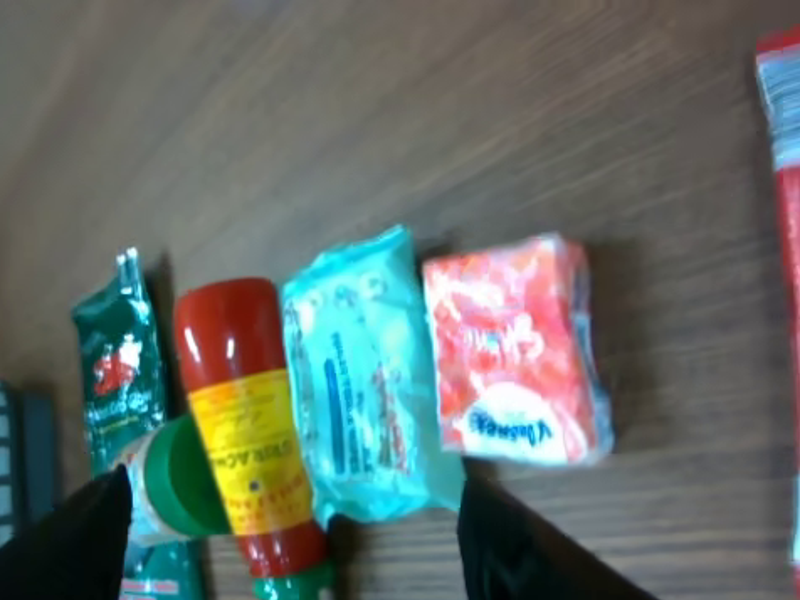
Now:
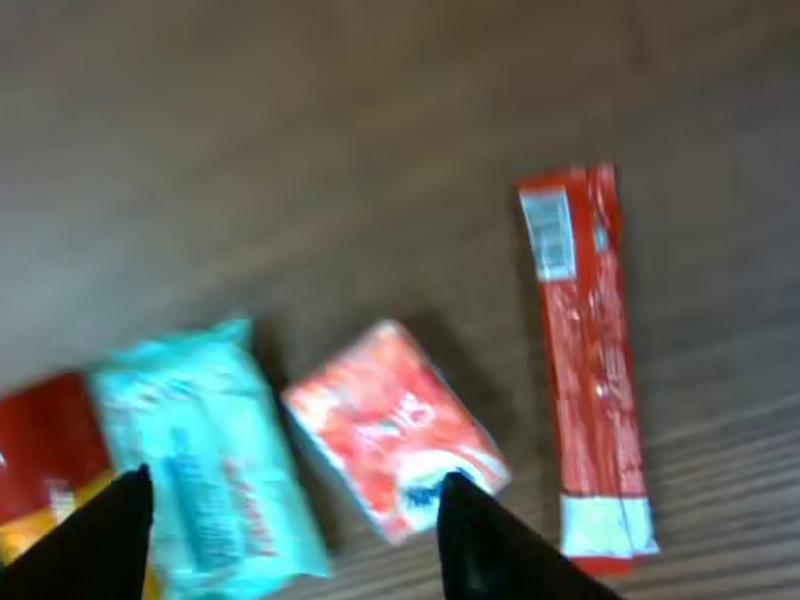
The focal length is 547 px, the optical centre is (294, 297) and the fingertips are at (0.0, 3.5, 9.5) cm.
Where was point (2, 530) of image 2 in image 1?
[194, 396]
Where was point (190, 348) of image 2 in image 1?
[355, 256]
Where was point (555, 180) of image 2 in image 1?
out of view
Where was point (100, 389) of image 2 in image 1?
[284, 294]
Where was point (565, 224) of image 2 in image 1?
out of view
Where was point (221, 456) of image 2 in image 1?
[372, 365]
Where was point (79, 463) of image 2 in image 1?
[259, 356]
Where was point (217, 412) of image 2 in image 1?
[372, 321]
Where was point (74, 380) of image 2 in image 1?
[266, 285]
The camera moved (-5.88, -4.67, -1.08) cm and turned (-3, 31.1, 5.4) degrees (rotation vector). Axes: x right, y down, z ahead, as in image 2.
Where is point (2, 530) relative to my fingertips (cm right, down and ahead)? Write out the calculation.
Match in image 1: (194, 396)
Lens distortion: small
With the camera's turn undone = (194, 396) rotated by (3, -31.1, -5.4) degrees = (-172, 420)
Parallax in x = -172 - 2 = -174 px
Pixels from centre = -172 - 294 = -466 px
Depth = (focal length * move right - pixels from centre * move ahead) / parallax = (547 * (-5.88) - (-466) * (-1.08)) / (-174) = (-3216.36 - 503.28) / (-174) = -3719.64 / (-174) = 21.4 cm
Right of the camera = (x - centre x) * depth / focal length = (2 - 294) * 21.4 / 547 = -11.4 cm
Down from the camera = (y - centre y) * depth / focal length = (530 - 297) * 21.4 / 547 = 9.1 cm
From the fingertips = (right, down, depth) - fingertips = (-11.4, 9.1, 21.4) - (0.0, 3.5, 9.5) = (-11.4, 5.6, 11.9) cm
Is that point where the fingertips would close? no
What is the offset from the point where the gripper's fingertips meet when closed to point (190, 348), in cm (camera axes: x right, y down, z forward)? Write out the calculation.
Match in image 1: (355, 256)
Lens distortion: small
With the camera's turn undone = (355, 256) rotated by (3, -31.1, -5.4) degrees = (35, 230)
Parallax in x = 35 - 190 = -155 px
Pixels from centre = 35 - 294 = -259 px
Depth = (focal length * move right - pixels from centre * move ahead) / parallax = (547 * (-5.88) - (-259) * (-1.08)) / (-155) = (-3216.36 - 279.72) / (-155) = -3496.08 / (-155) = 22.6 cm
Right of the camera = (x - centre x) * depth / focal length = (190 - 294) * 22.6 / 547 = -4.3 cm
Down from the camera = (y - centre y) * depth / focal length = (348 - 297) * 22.6 / 547 = 2.1 cm
From the fingertips = (right, down, depth) - fingertips = (-4.3, 2.1, 22.6) - (0.0, 3.5, 9.5) = (-4.3, -1.4, 13.1) cm
Is that point where the fingertips would close? no
